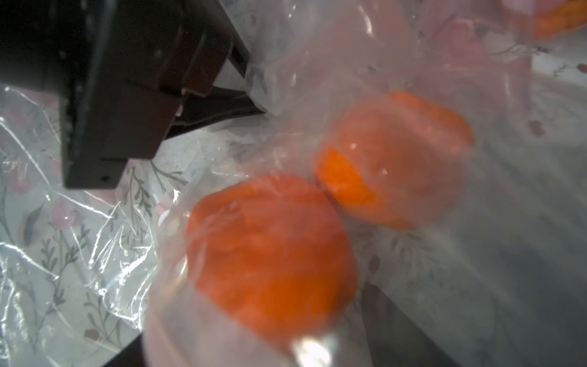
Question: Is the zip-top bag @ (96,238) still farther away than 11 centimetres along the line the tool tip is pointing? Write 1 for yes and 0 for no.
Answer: 0

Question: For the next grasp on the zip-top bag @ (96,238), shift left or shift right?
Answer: left

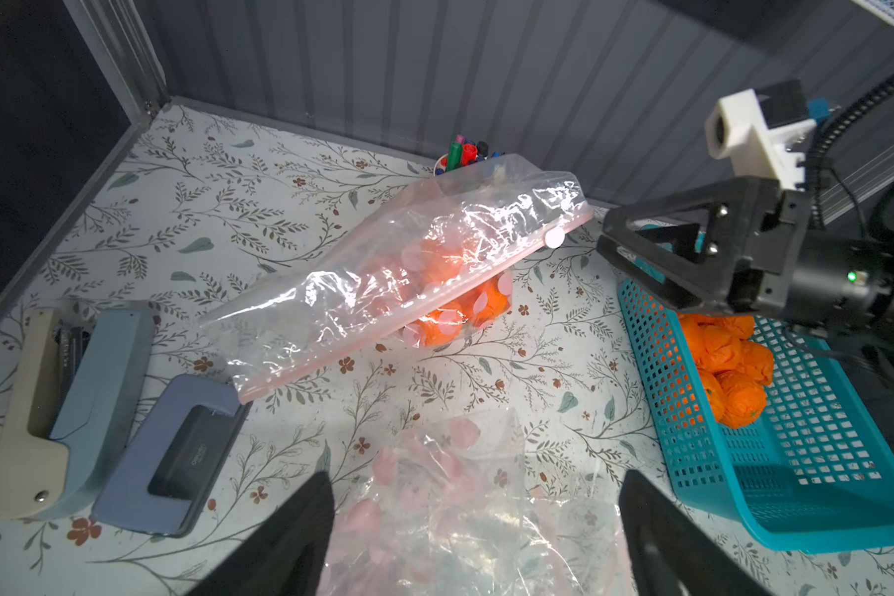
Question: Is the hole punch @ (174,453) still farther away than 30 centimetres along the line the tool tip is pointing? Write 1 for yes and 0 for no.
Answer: 0

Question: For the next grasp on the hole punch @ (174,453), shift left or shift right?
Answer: left

